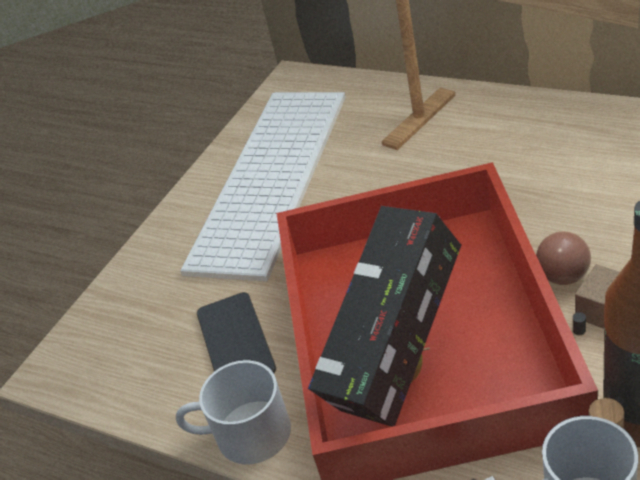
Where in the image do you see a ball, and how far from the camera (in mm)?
[564,257], 1121 mm

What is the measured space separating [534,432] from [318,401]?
240 millimetres

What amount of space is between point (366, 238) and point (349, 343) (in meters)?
0.335

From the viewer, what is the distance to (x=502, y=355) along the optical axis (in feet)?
3.603

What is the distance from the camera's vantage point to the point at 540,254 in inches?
44.96

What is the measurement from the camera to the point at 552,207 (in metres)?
1.274

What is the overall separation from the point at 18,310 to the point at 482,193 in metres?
1.667

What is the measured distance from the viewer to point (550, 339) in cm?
107.5

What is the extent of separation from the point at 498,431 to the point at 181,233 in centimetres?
60.7

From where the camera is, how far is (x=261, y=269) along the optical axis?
127.2 cm

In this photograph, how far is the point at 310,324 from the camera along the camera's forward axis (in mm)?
1194

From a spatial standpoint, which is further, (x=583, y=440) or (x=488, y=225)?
(x=488, y=225)

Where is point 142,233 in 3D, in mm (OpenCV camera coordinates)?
(-268, -10, 1403)

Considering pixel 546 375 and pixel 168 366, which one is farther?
pixel 168 366

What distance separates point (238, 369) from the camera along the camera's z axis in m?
1.076

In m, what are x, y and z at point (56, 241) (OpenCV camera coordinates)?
(-0.775, 0.004, 2.737)

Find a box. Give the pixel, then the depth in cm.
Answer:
(386, 315), 97.4 cm

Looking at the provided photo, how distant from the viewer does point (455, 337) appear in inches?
44.58

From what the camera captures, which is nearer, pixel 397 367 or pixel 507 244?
pixel 397 367
